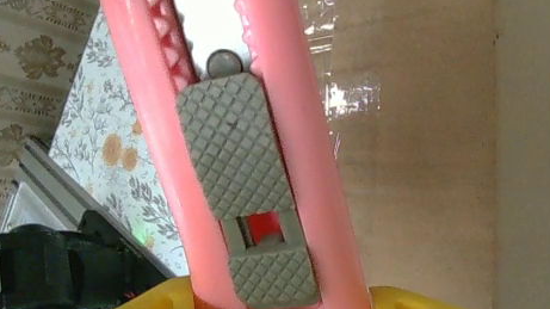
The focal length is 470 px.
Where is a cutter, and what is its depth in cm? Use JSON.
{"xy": [243, 178], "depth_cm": 7.3}
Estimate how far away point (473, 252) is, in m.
0.16
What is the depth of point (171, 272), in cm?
48.3
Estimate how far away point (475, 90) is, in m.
0.17
